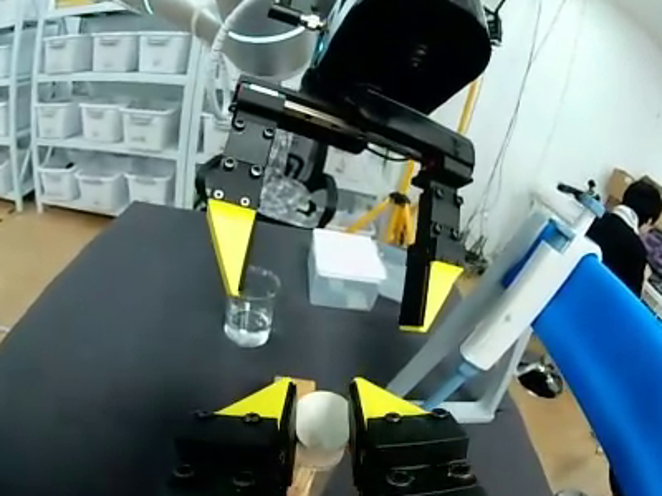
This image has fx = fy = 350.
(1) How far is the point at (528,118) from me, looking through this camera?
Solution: 2.167 m
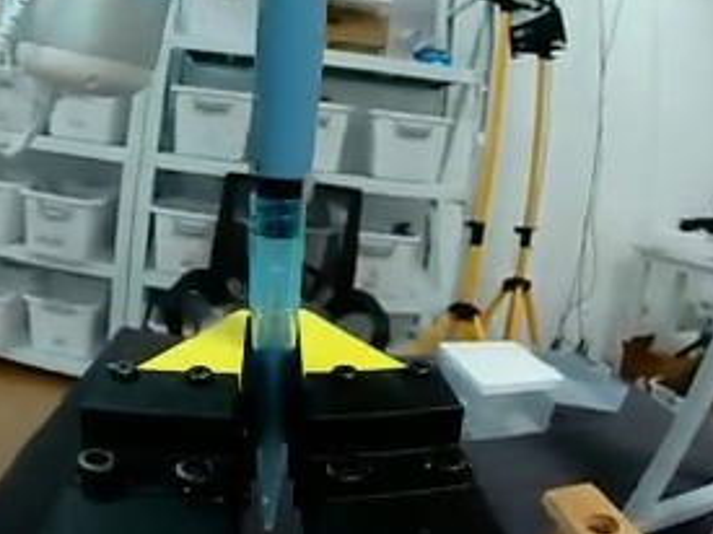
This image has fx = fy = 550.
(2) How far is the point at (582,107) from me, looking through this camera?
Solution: 2.458 m
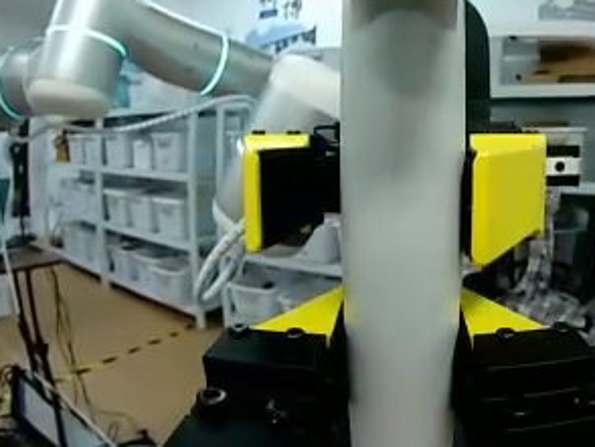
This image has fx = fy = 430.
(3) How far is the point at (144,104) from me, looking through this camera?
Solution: 2.699 m
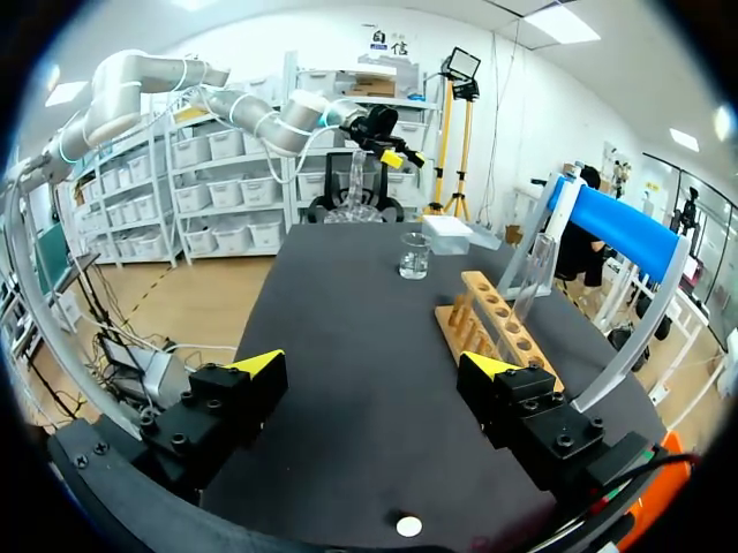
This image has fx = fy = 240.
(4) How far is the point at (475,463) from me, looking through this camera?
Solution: 0.183 m
